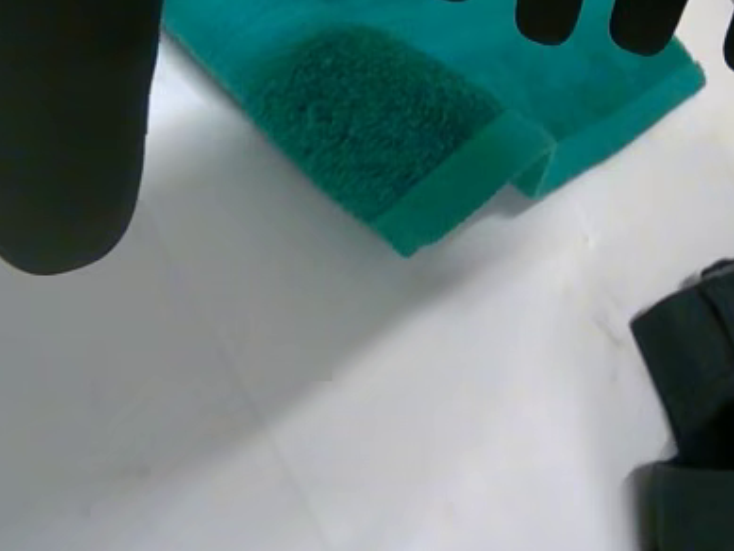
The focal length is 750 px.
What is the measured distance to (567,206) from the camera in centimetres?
31.3

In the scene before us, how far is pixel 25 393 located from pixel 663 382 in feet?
0.769

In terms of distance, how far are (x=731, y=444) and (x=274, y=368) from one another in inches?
7.08

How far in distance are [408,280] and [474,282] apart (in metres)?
0.030

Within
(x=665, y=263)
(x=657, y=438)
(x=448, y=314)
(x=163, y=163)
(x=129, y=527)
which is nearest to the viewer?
(x=129, y=527)

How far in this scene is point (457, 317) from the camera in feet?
0.839

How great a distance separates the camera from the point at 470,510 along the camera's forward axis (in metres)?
0.233

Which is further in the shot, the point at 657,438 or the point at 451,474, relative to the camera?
the point at 657,438

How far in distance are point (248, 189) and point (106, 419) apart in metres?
0.077

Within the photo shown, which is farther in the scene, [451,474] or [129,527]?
[451,474]

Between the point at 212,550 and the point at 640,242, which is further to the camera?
the point at 640,242

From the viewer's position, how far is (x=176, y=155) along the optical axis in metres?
0.216

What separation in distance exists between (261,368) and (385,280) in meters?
0.055

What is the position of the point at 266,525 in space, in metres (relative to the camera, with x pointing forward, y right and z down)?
(0.195, -0.025, 0.063)

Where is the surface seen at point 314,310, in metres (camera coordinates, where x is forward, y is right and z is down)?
(0.224, -0.015, 0.010)

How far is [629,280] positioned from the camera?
32.2cm

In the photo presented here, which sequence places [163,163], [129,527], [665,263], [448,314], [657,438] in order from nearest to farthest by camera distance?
[129,527] < [163,163] < [448,314] < [657,438] < [665,263]

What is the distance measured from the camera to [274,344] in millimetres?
213

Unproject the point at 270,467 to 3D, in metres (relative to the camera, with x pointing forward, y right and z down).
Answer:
(0.201, -0.024, 0.050)

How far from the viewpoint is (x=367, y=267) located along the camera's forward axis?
0.241 meters

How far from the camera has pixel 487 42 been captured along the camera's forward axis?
320mm

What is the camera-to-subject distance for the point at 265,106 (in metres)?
0.224

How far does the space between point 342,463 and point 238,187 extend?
8.5cm
